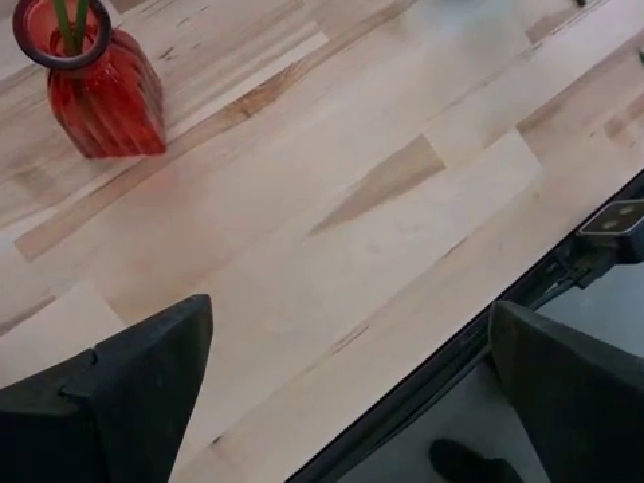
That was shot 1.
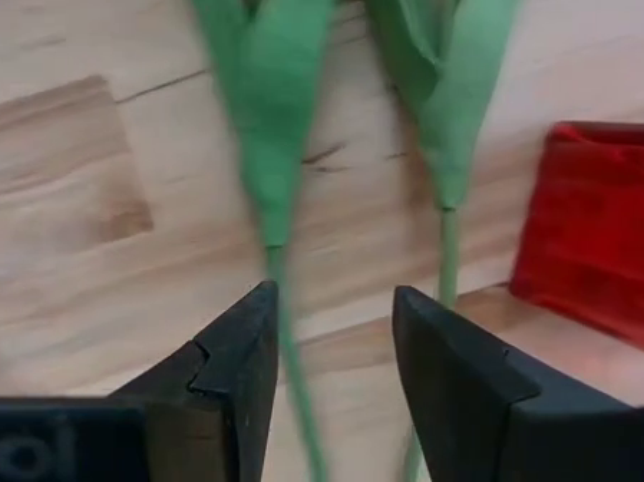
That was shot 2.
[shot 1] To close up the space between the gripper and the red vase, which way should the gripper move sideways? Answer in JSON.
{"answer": "left"}
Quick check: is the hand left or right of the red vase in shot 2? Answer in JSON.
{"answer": "left"}
